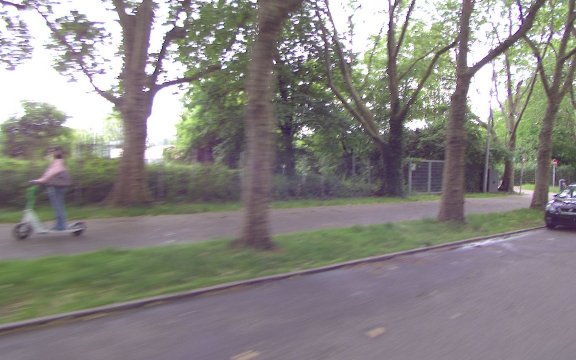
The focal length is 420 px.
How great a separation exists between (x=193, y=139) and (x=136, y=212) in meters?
15.5

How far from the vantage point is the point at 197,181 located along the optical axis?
1618 cm

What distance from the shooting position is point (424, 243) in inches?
368

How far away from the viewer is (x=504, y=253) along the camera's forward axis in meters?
8.51

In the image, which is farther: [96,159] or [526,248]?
[96,159]

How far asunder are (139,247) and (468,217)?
1045cm

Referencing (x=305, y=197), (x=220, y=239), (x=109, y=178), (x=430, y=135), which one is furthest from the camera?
(x=430, y=135)

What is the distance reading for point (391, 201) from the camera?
19.7m

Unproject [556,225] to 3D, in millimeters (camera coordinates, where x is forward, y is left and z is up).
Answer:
(13474, -8524, -1404)

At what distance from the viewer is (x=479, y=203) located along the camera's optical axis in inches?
812

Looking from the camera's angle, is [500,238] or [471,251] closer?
[471,251]

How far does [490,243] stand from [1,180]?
14.5m

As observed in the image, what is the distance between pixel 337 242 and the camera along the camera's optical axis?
906 cm

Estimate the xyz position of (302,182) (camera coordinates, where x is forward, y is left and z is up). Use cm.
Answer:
(1977, -67, -10)

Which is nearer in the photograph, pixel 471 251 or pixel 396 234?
pixel 471 251

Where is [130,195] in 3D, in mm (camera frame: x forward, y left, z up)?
(13295, 4937, -451)

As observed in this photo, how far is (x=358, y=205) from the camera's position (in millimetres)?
17113

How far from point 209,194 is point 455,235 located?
946 cm

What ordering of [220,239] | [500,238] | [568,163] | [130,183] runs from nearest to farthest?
1. [220,239]
2. [500,238]
3. [130,183]
4. [568,163]

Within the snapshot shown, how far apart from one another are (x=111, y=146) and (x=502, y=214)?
46.2ft

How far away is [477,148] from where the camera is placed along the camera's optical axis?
30853mm

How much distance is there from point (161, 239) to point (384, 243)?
188 inches

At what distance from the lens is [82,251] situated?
7.16 metres
